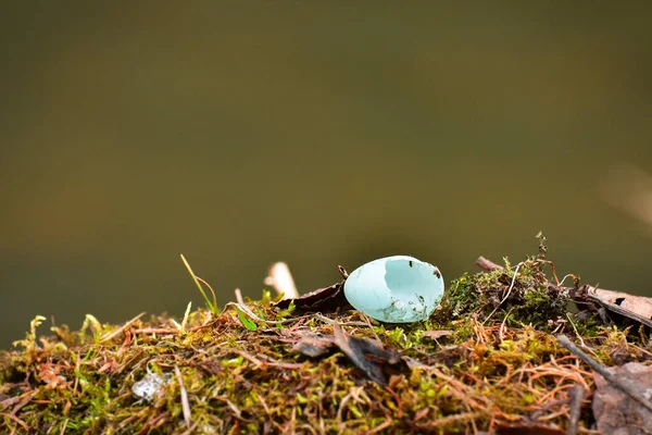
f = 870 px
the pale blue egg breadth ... 20 millimeters
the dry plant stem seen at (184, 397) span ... 16 millimeters
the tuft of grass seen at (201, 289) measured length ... 23 millimeters
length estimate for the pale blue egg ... 30 millimeters
